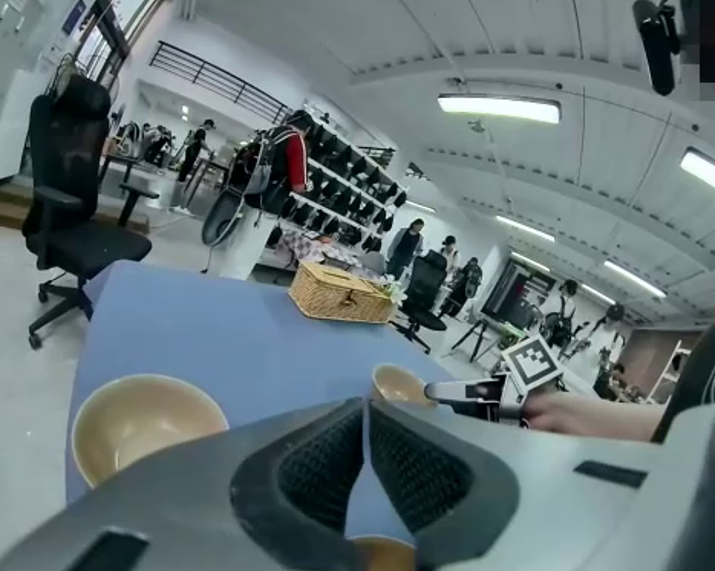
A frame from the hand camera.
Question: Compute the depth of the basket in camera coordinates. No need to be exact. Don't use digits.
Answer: fifty-five centimetres

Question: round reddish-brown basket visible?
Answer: nope

